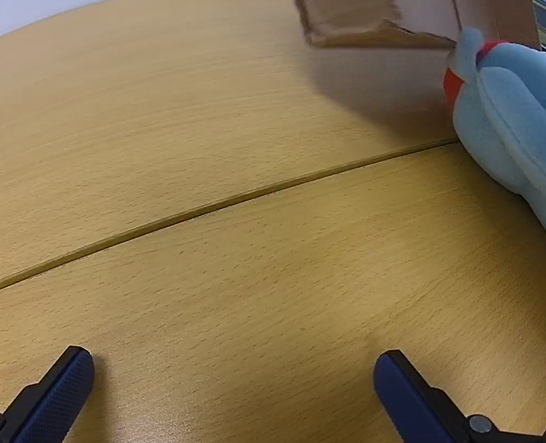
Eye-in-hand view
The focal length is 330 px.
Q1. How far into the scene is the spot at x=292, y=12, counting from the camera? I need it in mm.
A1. The camera is 433 mm from the spot at x=292, y=12.

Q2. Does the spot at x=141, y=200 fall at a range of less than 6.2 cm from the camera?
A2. no

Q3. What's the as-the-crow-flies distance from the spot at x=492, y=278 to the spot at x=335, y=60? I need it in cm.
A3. My estimate is 24.3 cm.

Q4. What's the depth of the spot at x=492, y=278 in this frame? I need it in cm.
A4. Close to 14.0 cm.

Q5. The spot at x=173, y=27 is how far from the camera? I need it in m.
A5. The depth is 0.349 m.

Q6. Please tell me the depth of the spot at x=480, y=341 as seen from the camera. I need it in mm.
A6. The depth is 116 mm.

